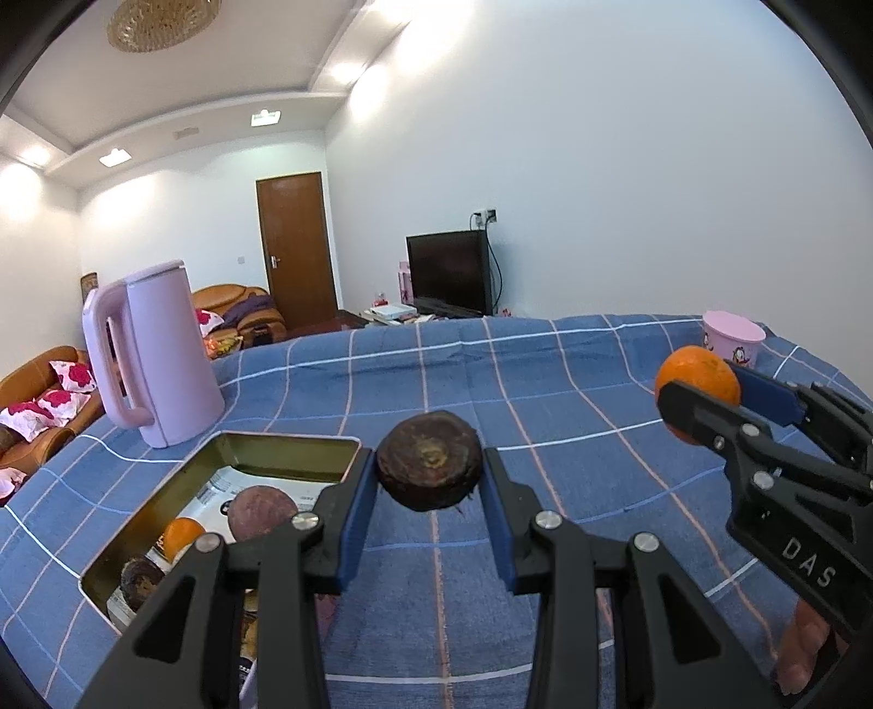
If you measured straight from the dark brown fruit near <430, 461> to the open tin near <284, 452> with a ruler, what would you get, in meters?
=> 0.193 m.
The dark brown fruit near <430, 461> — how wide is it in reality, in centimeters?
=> 3.5 cm.
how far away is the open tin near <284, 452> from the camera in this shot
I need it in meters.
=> 0.252 m.
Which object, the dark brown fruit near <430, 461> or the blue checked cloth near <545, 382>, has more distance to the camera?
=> The blue checked cloth.
